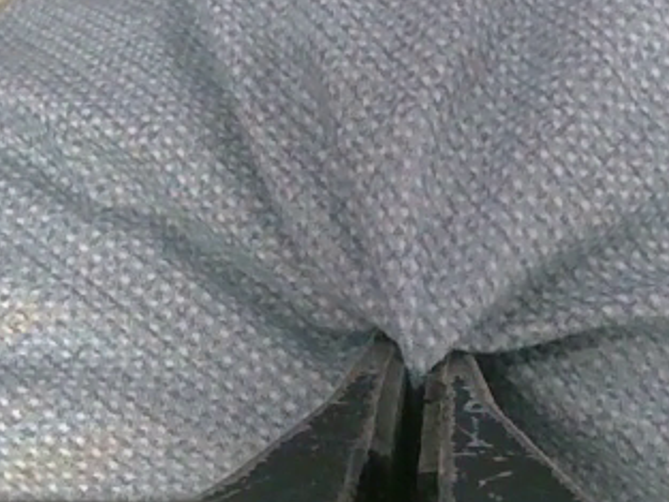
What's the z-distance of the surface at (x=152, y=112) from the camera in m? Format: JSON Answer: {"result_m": 0.160}
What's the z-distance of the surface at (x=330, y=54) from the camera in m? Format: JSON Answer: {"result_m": 0.156}
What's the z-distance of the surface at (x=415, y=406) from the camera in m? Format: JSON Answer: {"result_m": 0.114}
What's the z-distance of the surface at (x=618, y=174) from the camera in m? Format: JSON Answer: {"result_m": 0.136}
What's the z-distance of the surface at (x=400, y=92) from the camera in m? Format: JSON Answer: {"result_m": 0.149}
